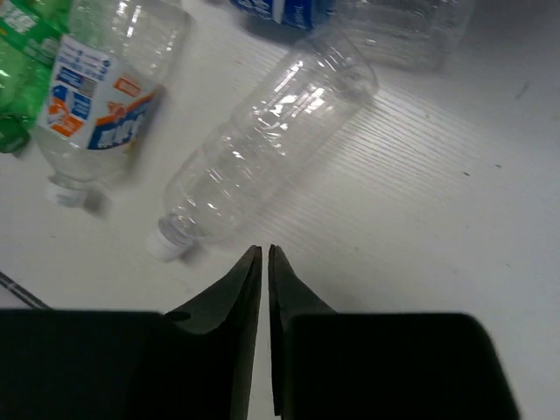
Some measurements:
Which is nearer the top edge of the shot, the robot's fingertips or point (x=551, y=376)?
the robot's fingertips
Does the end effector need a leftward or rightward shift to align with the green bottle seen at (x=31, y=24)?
left
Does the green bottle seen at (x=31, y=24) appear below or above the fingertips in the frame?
above
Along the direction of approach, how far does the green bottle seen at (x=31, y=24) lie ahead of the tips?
about 20.3 centimeters
